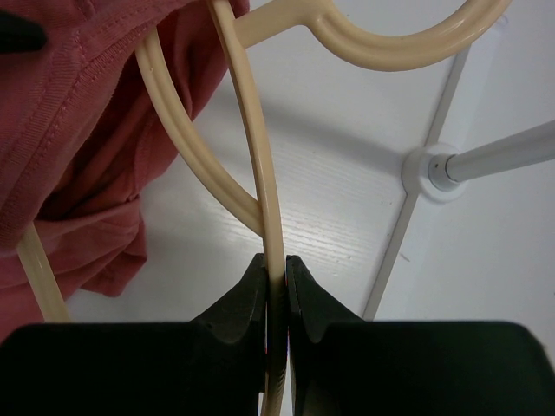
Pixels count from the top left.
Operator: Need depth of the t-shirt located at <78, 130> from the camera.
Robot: around 116 millimeters
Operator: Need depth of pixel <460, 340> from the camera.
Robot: around 33 millimeters
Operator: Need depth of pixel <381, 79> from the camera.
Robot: around 339 millimeters
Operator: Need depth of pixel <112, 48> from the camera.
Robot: around 106 millimeters
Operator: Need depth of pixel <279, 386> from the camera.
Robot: around 116 millimeters
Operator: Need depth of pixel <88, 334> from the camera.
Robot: around 33 millimeters
